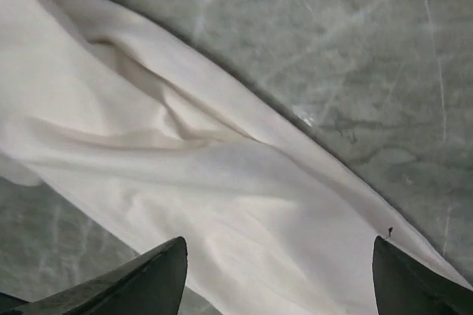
Query: By how much, and which way, is the cloth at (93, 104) off to the side of the gripper?
Result: Left by 9.5 cm
Query: What forward advance puts the fingertips level with the cloth?
Result: 7.8 cm
